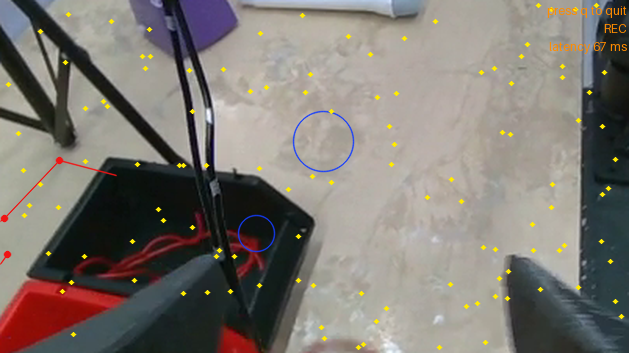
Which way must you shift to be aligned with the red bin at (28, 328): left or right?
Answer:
In this image, the red bin at (28, 328) sits on the gripper's left.
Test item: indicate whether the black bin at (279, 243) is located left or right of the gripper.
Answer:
The black bin at (279, 243) lies to the gripper's left.
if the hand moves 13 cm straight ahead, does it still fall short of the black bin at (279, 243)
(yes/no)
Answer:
Yes.
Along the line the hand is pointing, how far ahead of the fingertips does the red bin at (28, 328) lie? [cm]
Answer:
For the fingertips to be even with the red bin at (28, 328), the arm must advance 12.6 cm.
